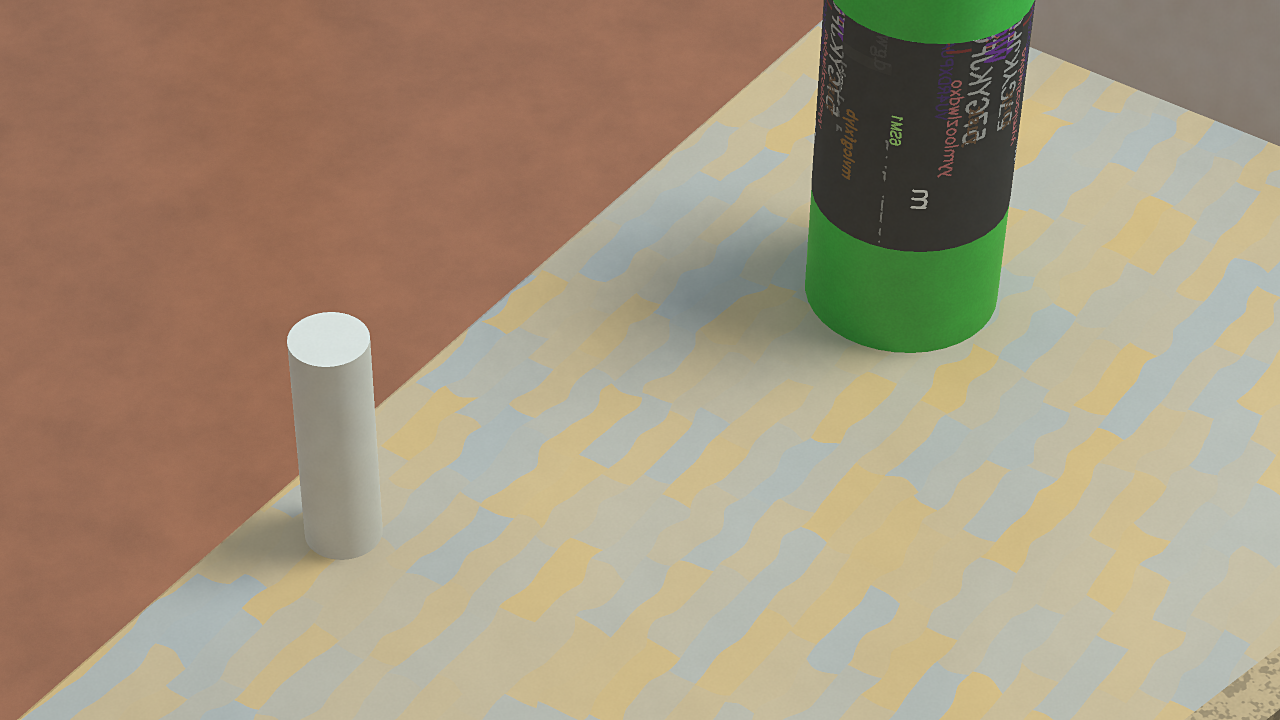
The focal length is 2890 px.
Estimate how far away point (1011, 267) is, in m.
0.908
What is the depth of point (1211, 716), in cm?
61.2
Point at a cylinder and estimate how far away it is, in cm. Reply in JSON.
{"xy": [336, 434], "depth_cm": 77.7}
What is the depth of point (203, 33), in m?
2.487
